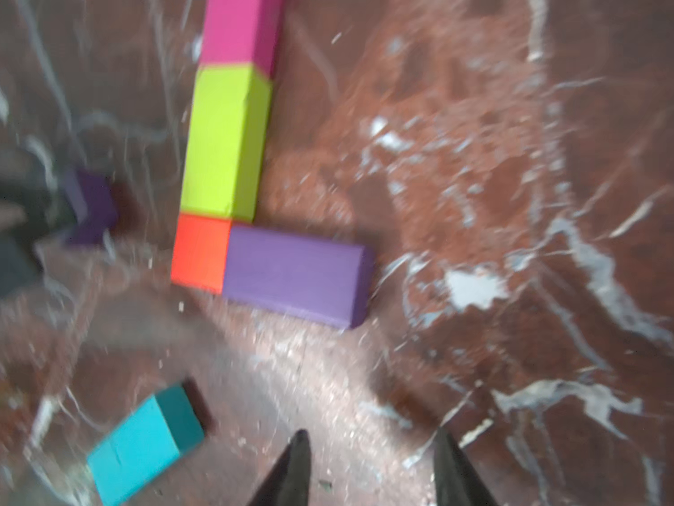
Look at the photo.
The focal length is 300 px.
To grasp the lime green block near (232, 88), what opening width is needed? Tell me briefly.
Answer: Around 0.033 m, I'd say.
Of the teal block near (160, 431) and the purple block near (295, 275), which one is farther from the camera? Tell me briefly.
Answer: I think the teal block.
Tell me the distance from the viewpoint to the lime green block near (232, 88). Tell me briefly.
Answer: It's about 0.128 m away.
